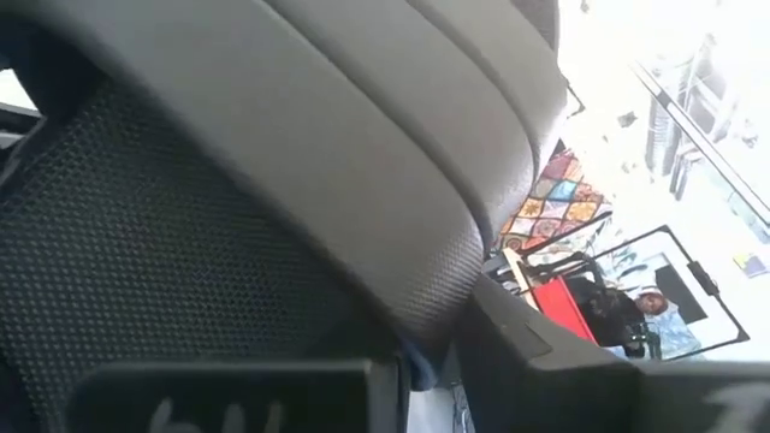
For alignment with the textured footbed at (143, 265), would you move the gripper left or right?
Answer:
left
Teleop check: in the wrist view, should I jog up or down to line up with the textured footbed at (143, 265), and how far? Use centimetres. Count down as positive.
Answer:
-1.5
